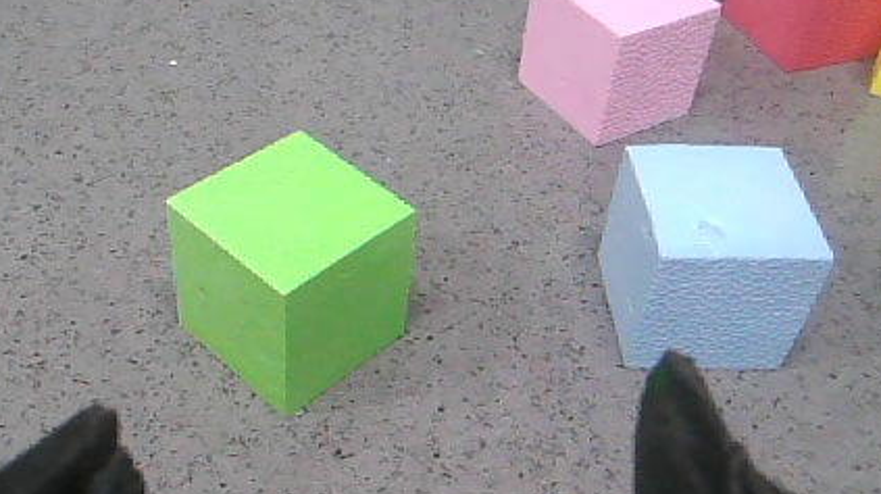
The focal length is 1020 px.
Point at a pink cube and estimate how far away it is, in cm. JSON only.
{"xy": [615, 42], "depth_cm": 44.5}
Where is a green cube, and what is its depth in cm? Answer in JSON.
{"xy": [292, 251], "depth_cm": 32.7}
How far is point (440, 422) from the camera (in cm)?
35.9
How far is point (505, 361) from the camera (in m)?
0.38
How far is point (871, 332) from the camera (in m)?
0.41
